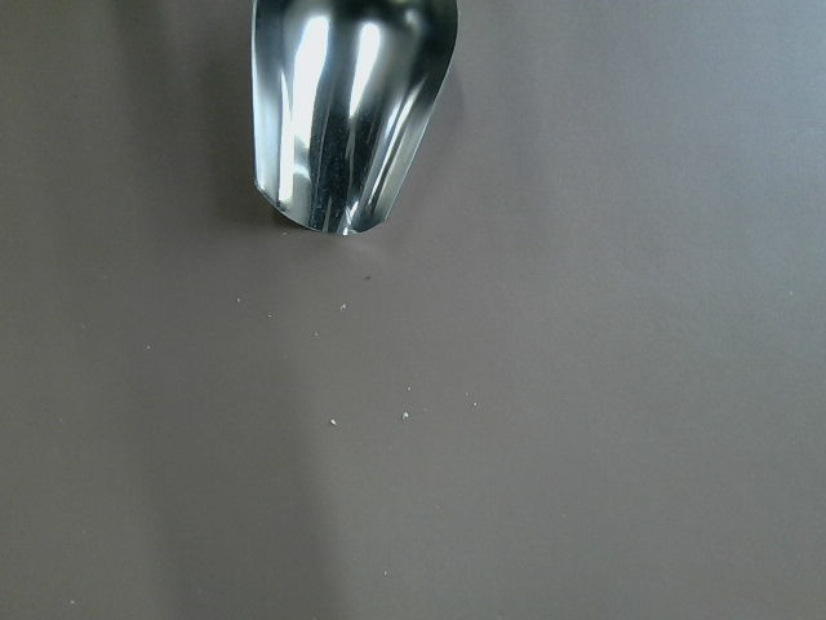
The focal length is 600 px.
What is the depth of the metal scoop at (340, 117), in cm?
29.5
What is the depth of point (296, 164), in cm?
30.1
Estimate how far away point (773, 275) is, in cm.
32.7
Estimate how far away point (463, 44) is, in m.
0.319
